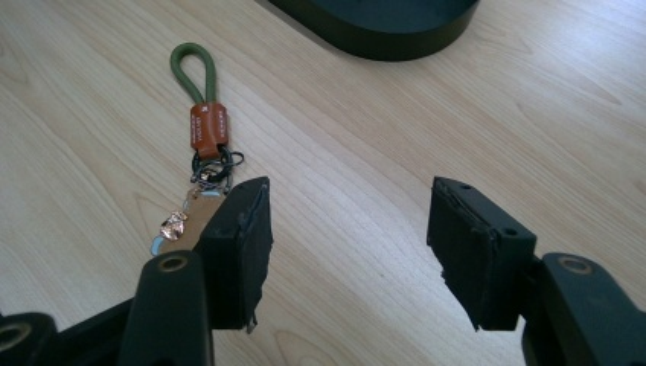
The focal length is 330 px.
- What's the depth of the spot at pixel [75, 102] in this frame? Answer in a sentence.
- Along the camera's viewing axis, the spot at pixel [75, 102] is 25.0 cm out.
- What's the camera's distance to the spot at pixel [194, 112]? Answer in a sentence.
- From where the picture was taken, the spot at pixel [194, 112] is about 23.3 cm away.
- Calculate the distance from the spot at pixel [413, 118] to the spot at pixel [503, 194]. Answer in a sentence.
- Measured point to point, the spot at pixel [413, 118] and the spot at pixel [503, 194] are 8.0 cm apart.
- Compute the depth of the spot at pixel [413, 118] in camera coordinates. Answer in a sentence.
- From the viewpoint of this photo, the spot at pixel [413, 118] is 24.2 cm away.
